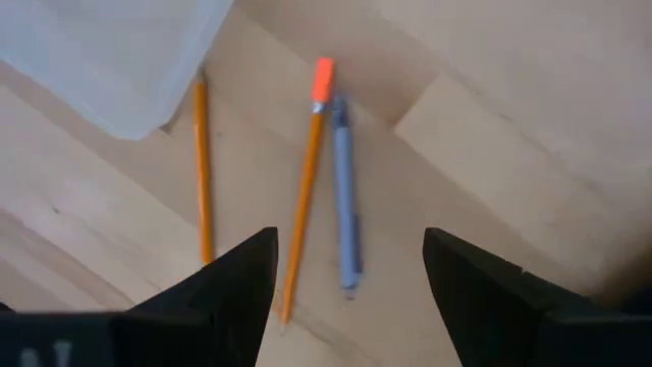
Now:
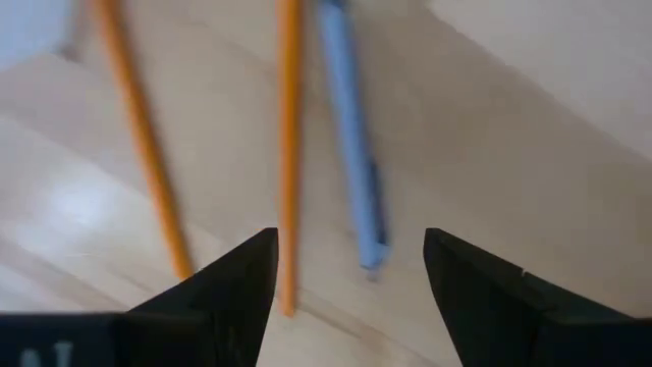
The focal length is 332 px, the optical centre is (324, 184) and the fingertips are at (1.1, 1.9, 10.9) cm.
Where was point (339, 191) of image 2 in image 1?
[332, 234]
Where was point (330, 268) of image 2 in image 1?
[319, 288]
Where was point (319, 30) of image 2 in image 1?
[331, 136]
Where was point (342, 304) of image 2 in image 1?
[325, 317]
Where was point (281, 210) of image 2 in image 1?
[291, 245]
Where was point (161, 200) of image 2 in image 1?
[204, 231]
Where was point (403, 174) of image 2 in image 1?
[375, 227]
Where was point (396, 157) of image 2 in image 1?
[371, 215]
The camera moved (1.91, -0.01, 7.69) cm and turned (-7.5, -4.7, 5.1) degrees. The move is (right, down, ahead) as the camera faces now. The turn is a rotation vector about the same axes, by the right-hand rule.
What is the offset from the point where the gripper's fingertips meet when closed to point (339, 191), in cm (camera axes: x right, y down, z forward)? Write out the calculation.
Match in image 1: (332, 234)
Lens distortion: small, but the parallax is too slight for a reliable depth
Estimated depth ~ 15.1 cm
Right of the camera = (x - centre x) * depth / focal length = (339 - 324) * 15.1 / 332 = 0.7 cm
Down from the camera = (y - centre y) * depth / focal length = (191 - 184) * 15.1 / 332 = 0.3 cm
Offset = (right, down, depth) - fingertips = (0.7, 0.3, 15.1) - (1.1, 1.9, 10.9) = (-0.4, -1.6, 4.2) cm
Between the fingers? no
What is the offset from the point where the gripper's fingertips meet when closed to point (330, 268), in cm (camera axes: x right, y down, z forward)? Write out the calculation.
Match in image 1: (319, 288)
Lens distortion: small
Corrected for the turn = (319, 288) rotated by (7.5, 4.7, -5.1) degrees = (353, 241)
Shift in y = 241 - 268 = -27 px
Pixels from centre = 241 - 184 = 57 px
Depth = (focal length * move down - pixels from centre * move ahead) / shift = (332 * (-0.01) - 57 * 7.69) / (-27) = (-3.32 - 438.33) / (-27) = -441.65 / (-27) = 16.4 cm
Right of the camera = (x - centre x) * depth / focal length = (330 - 324) * 16.4 / 332 = 0.3 cm
Down from the camera = (y - centre y) * depth / focal length = (268 - 184) * 16.4 / 332 = 4.1 cm
Offset = (right, down, depth) - fingertips = (0.3, 4.1, 16.4) - (1.1, 1.9, 10.9) = (-0.8, 2.2, 5.5) cm
Between the fingers? no
